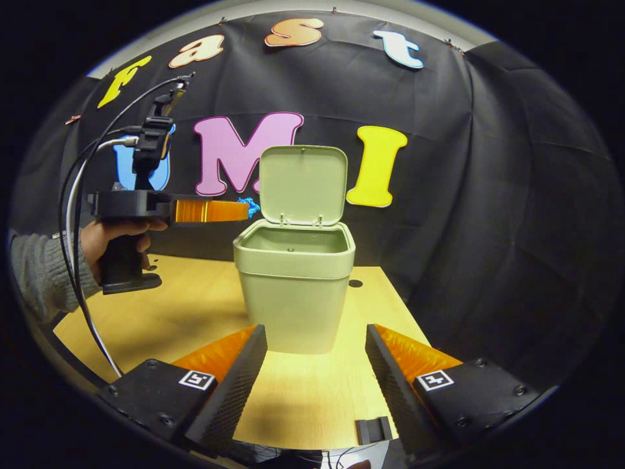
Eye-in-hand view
Prompt: The wooden desktop located at 186,312 — depth? Use inches. Digits only.
Response: 19.4

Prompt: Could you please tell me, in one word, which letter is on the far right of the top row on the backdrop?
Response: T

Prompt: Estimate the real-world distance between the wooden desktop located at 186,312 and the green garbage bin located at 295,286. Use inches. Digits only.
Response: 16.6

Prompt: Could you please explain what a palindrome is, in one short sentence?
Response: A palindrome is a word or phrase that reads the same forwards and backwards.

Prompt: The surface at 397,283 and the surface at 294,323: which is further from the camera?
Response: surface at 397,283

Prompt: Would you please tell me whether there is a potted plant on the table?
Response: No, there isn't one.

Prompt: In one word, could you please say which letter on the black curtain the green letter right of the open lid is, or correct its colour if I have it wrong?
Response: Yellow

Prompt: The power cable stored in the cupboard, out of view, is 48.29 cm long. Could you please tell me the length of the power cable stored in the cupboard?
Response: 48.29 cm

Prompt: How far off is the green garbage bin located at 295,286 from whoever took this picture? Use inches. Digits only.
Response: 12.7

